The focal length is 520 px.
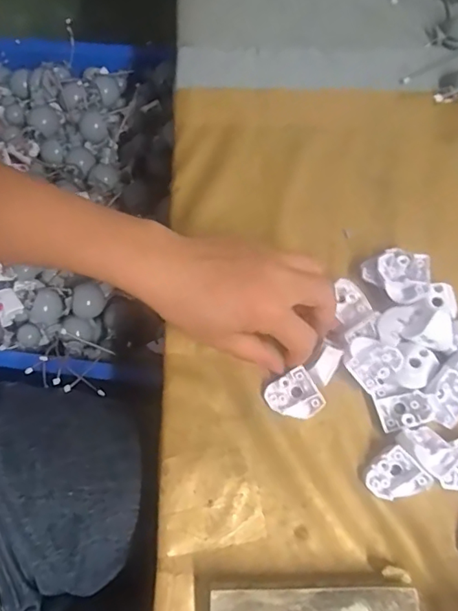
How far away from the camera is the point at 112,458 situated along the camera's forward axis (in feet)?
1.249

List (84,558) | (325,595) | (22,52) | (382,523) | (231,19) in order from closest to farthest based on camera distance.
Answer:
(325,595), (382,523), (84,558), (231,19), (22,52)

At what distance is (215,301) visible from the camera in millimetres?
306

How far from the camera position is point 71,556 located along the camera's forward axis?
0.377 metres

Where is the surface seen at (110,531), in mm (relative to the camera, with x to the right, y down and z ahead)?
(-86, 163, 374)

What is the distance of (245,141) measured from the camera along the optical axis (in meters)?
0.409

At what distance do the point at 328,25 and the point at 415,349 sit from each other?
0.285 metres

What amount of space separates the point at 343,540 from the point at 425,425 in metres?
0.090

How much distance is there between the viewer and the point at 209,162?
405mm

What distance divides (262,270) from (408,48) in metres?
0.272

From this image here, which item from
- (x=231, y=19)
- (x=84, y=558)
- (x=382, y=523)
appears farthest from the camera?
(x=231, y=19)

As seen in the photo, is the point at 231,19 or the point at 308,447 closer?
the point at 308,447

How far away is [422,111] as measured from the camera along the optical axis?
1.396ft

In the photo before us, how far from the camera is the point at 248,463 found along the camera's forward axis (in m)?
0.338

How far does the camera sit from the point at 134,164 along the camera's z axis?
0.600 metres

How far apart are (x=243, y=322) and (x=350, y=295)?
3.30 inches

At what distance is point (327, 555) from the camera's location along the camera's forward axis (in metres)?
0.324

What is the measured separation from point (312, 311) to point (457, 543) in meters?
0.165

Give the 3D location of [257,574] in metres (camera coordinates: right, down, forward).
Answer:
(0.017, 0.164, 0.322)

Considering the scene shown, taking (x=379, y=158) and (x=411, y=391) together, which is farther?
(x=379, y=158)

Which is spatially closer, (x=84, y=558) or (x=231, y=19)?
(x=84, y=558)

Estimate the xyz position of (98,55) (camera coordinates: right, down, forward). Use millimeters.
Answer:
(-161, -307, 629)

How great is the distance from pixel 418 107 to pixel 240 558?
36.2 centimetres
